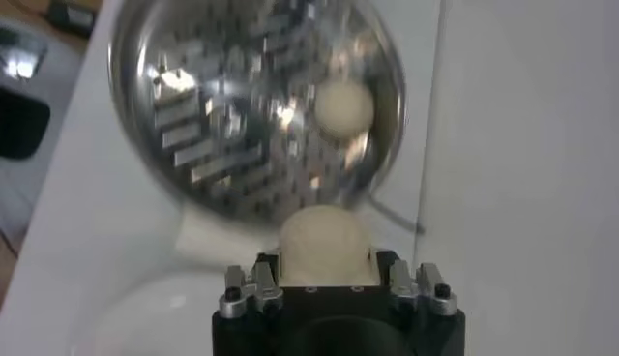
* **Distance (the pot @ (194, 116), point (498, 308)) (inches):** 18
* **the pot @ (194, 116) distance from viewpoint (inches):** 14
* **distant one of point (482, 188), point (194, 80):** point (482, 188)
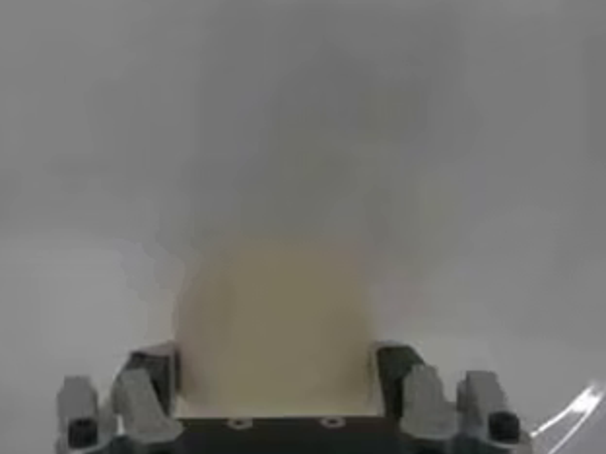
* **Distance (point (449, 369), point (498, 10)) (inches):** 5
* **point (498, 10) distance from viewpoint (inches):** 9
* **distant one of point (142, 249), point (573, 288):** point (573, 288)
